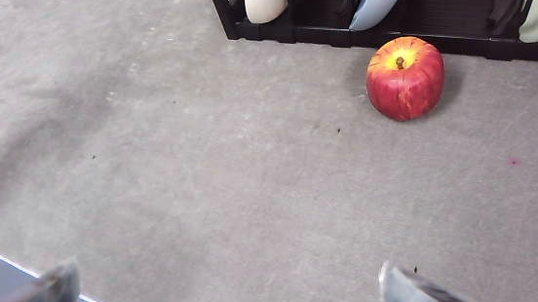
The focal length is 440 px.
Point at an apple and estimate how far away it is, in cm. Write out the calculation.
Position in the image: (404, 71)
Opposite edges: (405, 37), (405, 120)
Size in the image = 120 - 37 = 83 px
True size ≈ 7.6 cm
Depth = focal length × true size / size in the image = 440 × 7.6 / 83 = 40.3 cm
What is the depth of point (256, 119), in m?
0.50
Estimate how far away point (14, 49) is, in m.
0.74
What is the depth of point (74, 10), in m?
0.74
